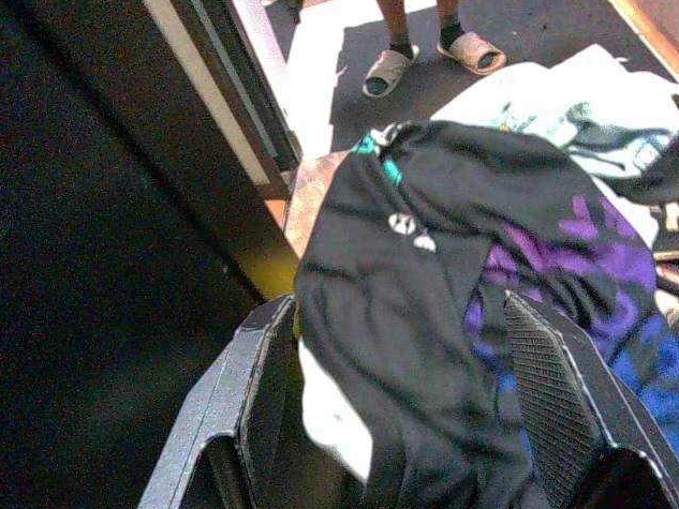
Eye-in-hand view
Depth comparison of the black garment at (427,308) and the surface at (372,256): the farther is the surface at (372,256).
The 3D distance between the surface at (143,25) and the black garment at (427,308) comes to 25 centimeters.
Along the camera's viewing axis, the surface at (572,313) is 22 centimeters out.
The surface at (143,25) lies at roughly 28 centimeters from the camera.
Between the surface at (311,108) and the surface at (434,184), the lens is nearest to the surface at (434,184).
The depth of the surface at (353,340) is 25 centimeters.
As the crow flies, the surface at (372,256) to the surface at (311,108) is 117 centimeters.
